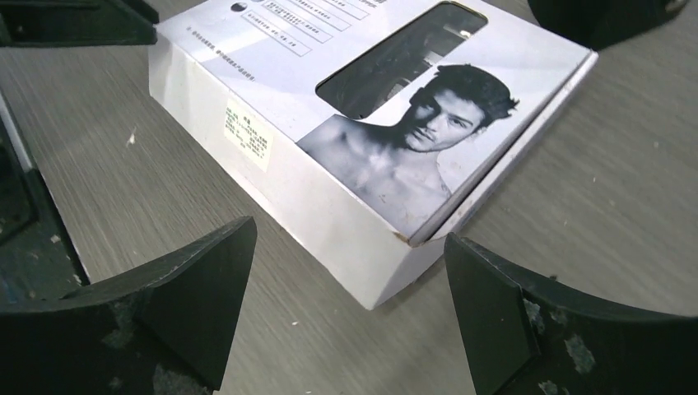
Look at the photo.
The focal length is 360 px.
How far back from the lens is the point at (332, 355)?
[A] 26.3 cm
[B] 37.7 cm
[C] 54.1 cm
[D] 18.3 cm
[A] 26.3 cm
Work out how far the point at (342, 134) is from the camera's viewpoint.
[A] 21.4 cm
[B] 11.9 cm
[A] 21.4 cm
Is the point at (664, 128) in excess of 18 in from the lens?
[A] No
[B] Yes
[A] No
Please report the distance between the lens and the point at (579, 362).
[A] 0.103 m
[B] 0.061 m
[B] 0.061 m
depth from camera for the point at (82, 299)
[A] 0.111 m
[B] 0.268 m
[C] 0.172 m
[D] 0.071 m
[D] 0.071 m
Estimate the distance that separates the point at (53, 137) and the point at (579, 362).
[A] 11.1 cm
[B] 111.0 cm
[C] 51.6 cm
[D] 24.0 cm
[C] 51.6 cm
